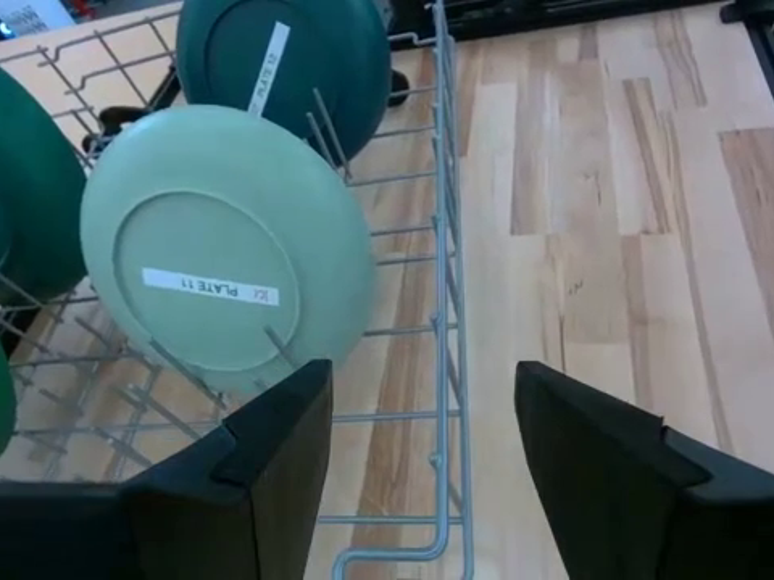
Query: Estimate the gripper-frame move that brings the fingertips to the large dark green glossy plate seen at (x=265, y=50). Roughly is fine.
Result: Left by 104 millimeters, up by 99 millimeters, forward by 377 millimeters
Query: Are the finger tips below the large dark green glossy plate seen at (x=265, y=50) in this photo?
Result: Yes
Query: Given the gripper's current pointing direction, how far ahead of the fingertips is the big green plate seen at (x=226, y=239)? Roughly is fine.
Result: 190 millimeters
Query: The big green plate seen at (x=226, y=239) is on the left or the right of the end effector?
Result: Left
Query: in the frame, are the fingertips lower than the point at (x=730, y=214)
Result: Yes
